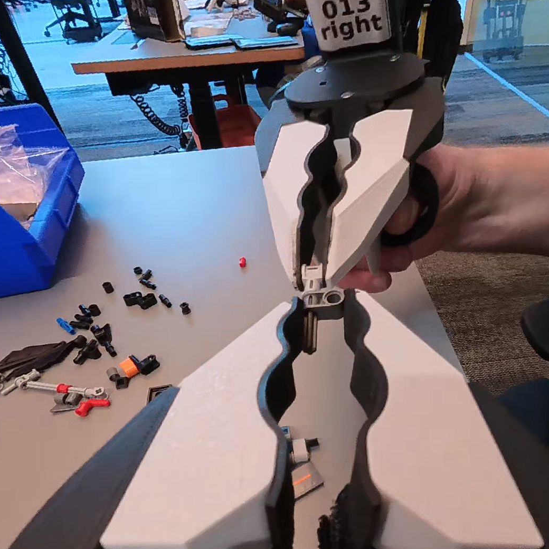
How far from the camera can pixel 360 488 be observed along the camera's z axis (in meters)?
0.070

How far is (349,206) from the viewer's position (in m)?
0.163

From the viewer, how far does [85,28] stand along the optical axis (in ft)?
18.518

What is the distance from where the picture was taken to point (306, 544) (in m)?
0.201

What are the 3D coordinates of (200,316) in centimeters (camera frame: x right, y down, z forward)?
(-5.9, 3.9, 36.4)

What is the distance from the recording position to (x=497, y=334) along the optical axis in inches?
49.41

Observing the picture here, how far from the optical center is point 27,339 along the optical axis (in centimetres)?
36.8

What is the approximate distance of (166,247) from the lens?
0.459 metres

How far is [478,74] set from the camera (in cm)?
340.9

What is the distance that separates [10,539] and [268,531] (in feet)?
0.791

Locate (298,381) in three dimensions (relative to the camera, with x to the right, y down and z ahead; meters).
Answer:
(0.018, 0.078, 0.291)

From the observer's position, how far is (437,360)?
96 mm

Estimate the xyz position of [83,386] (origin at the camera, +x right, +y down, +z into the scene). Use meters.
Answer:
(-0.137, 0.085, 0.317)
